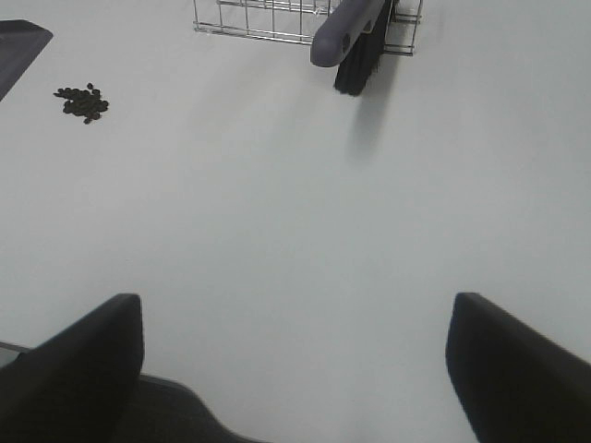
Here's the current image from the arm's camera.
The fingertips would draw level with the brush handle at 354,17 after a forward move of 31.7 centimeters.
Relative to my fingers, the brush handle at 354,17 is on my right.
